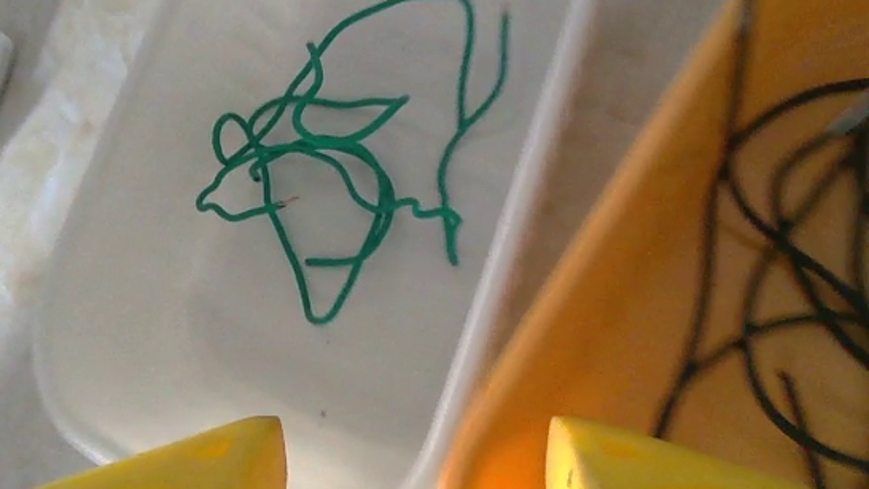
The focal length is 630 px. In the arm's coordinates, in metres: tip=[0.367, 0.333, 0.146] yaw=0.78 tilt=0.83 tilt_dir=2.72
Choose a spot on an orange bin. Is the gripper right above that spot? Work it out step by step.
Orange bin: at (594, 352)
Where the gripper would land: (534, 432)
Offset right in the image ≈ 0.015 m
Offset up in the image ≈ 0.024 m
Image right, in the arm's axes = (cos(yaw), sin(yaw)) = (cos(0.78), sin(0.78)) = (0.711, 0.703)
Image up, in the arm's axes = (-sin(yaw), cos(yaw)) = (-0.703, 0.711)
Move = offset right × image right + offset up × image up = 0.015 × (0.711, 0.703) + 0.024 × (-0.703, 0.711) = (-0.006, 0.028) m
Target = tip + move = (0.367, 0.333) + (-0.006, 0.028) = (0.361, 0.361) m
Length of the move = √((-0.006)² + 0.028²) = 0.029 m
Lined up (within 0.02 m)? 0.029 ≥ 0.02, so no
